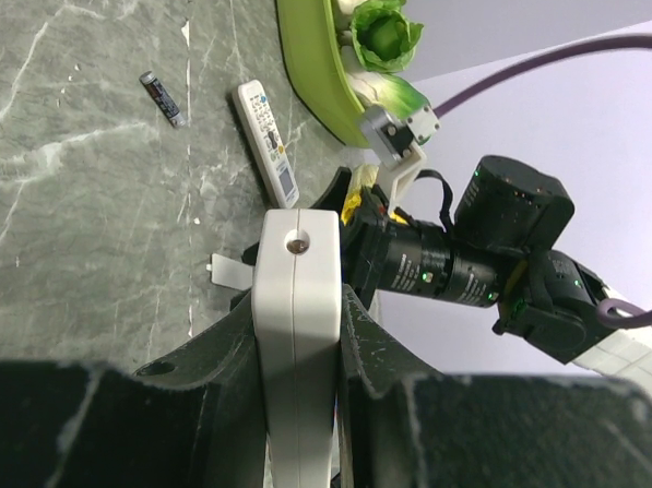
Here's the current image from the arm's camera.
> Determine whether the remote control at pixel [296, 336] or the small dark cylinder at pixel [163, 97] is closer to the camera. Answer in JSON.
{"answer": "remote control"}
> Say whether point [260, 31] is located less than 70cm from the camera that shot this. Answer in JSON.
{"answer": true}
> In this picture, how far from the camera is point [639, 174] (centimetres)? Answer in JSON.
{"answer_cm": 78.9}
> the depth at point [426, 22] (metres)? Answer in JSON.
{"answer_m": 0.809}
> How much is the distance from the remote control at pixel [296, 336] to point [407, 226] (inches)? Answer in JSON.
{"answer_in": 9.8}
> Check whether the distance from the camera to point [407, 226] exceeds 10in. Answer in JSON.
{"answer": true}
